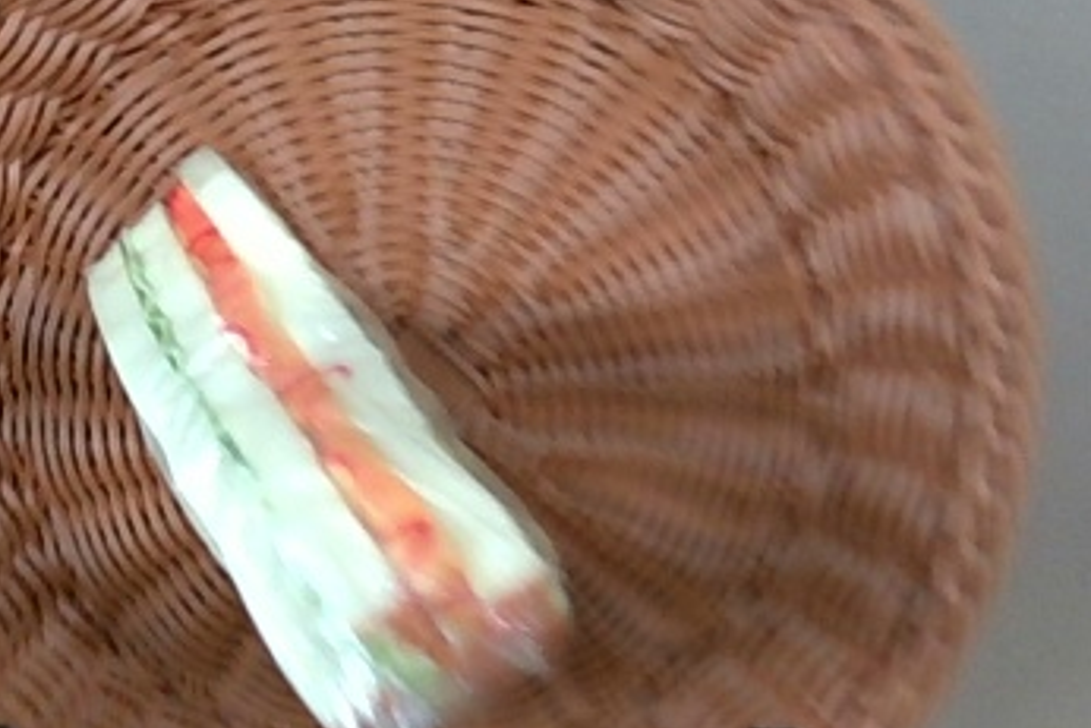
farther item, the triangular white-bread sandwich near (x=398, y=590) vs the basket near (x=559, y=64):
The basket
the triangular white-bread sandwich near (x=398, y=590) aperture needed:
0.05 meters
